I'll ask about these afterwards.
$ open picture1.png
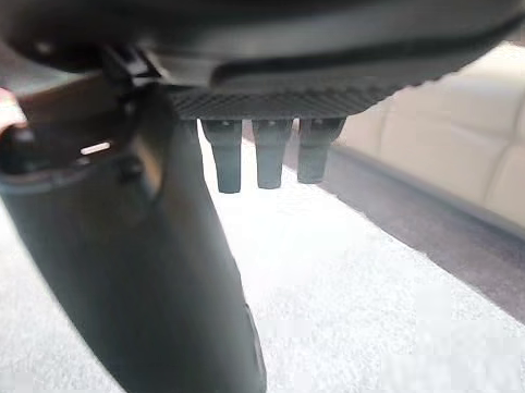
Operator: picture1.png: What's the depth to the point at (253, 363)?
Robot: ~3.5 inches.
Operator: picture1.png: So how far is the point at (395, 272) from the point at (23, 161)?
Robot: ~25.3 inches.
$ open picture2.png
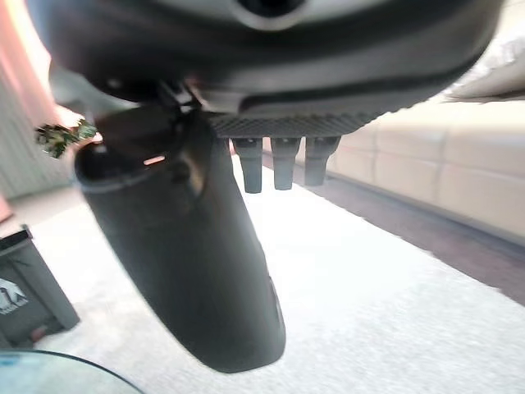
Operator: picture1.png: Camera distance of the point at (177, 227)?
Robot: ~2.5 inches.
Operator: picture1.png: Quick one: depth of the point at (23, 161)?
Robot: ~1.9 inches.
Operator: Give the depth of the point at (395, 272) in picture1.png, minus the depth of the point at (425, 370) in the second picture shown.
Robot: 7.7 inches.
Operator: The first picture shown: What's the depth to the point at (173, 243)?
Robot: ~2.4 inches.
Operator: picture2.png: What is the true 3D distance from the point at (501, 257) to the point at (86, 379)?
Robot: ~32.0 inches.
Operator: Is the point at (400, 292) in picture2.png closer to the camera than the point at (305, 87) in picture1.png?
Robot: No.
